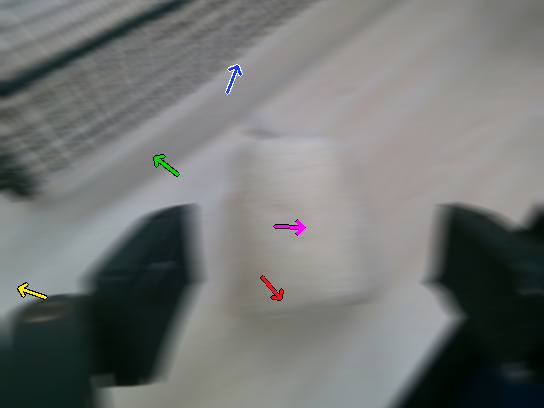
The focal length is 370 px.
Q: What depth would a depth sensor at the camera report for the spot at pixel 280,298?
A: 5.8 in
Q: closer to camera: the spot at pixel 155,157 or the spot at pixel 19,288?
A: The spot at pixel 19,288
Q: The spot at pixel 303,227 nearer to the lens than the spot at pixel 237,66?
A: Yes
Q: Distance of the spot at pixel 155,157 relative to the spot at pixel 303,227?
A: 4.0 in
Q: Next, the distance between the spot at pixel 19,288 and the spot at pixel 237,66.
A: 6.7 in
